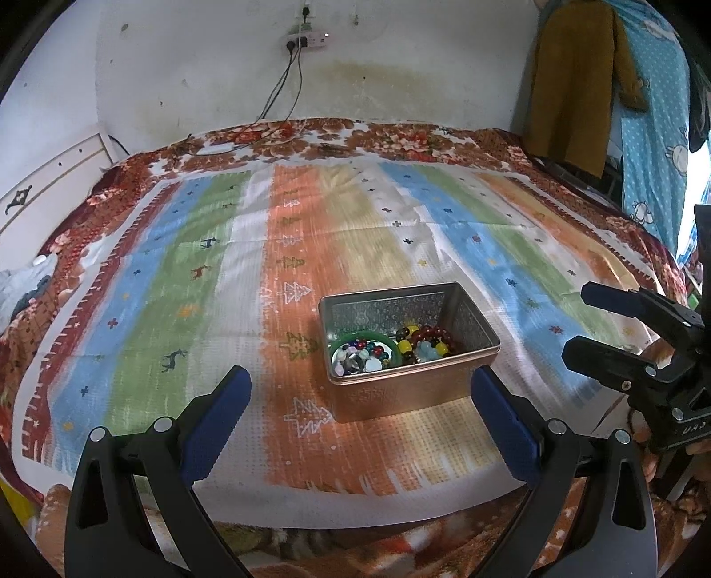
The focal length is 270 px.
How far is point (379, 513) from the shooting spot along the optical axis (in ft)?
0.47

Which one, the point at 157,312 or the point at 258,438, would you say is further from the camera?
the point at 157,312

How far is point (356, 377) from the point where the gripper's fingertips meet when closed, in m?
0.05

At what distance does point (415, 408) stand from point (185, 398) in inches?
8.59

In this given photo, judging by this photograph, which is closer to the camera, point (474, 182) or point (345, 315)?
point (345, 315)

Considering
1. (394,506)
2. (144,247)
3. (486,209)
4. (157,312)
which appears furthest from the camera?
(486,209)

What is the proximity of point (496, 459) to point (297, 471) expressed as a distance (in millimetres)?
165

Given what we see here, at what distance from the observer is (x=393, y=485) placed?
0.551 ft

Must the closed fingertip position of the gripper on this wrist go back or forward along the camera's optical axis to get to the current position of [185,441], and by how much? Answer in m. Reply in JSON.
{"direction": "back", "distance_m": 0.073}

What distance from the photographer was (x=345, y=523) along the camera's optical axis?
0.14 m

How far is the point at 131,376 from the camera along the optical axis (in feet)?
0.69

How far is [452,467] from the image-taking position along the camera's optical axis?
17.9 cm

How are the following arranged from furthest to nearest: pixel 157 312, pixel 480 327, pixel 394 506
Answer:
pixel 157 312
pixel 480 327
pixel 394 506

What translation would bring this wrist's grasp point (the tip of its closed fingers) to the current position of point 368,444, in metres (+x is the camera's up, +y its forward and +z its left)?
(-0.089, 0.070, -0.007)

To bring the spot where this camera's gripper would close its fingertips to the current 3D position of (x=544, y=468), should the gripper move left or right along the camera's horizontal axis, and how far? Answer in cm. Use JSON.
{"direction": "right", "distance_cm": 4.9}

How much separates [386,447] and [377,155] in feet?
2.86

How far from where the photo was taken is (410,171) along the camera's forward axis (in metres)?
0.76

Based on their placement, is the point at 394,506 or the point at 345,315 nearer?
the point at 394,506

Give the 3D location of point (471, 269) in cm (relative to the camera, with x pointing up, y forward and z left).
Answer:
(3.8, 40.6, -17.5)

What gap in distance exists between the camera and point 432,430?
0.689ft

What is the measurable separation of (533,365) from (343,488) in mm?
239

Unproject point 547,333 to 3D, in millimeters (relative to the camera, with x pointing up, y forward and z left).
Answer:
(-53, 303, -253)

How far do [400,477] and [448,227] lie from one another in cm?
43.9

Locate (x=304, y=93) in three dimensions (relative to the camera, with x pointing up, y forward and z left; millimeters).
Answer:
(820, 881, 230)

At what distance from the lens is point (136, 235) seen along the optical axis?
42.8 centimetres

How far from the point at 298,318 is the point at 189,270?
0.667ft

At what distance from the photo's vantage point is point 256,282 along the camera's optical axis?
345 mm
